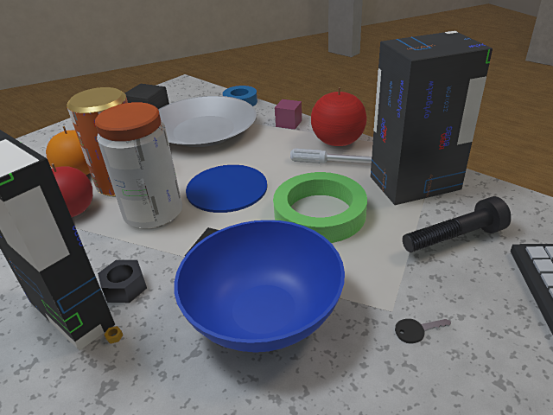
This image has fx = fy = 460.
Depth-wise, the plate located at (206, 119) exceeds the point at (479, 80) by 28 centimeters.
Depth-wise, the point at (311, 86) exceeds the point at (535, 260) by 209 centimeters.
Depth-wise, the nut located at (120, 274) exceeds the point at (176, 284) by 7 centimeters.
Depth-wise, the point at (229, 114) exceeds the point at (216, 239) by 31 centimeters.
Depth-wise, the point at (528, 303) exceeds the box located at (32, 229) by 8 centimeters.
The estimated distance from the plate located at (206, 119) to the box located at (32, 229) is 45 centimeters.
